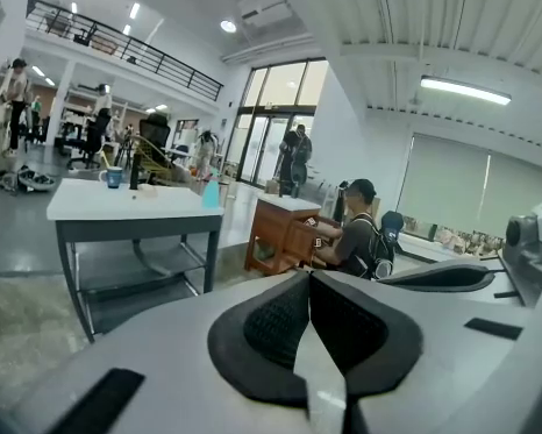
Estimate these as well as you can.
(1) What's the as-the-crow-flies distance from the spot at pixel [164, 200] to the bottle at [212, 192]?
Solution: approx. 0.22 m
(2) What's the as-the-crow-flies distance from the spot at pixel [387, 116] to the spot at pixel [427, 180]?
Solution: approx. 1.59 m
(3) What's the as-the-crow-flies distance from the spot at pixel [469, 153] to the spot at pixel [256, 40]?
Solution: approx. 7.14 m
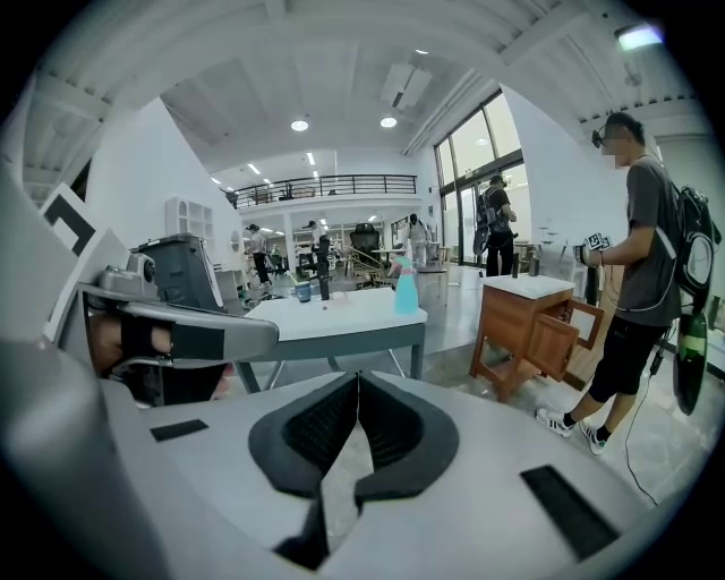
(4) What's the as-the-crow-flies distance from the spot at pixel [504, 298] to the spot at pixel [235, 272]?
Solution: approx. 4.60 m
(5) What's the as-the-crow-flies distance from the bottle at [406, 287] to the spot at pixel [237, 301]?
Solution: approx. 3.21 m
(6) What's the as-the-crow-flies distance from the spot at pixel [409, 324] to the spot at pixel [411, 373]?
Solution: approx. 0.26 m
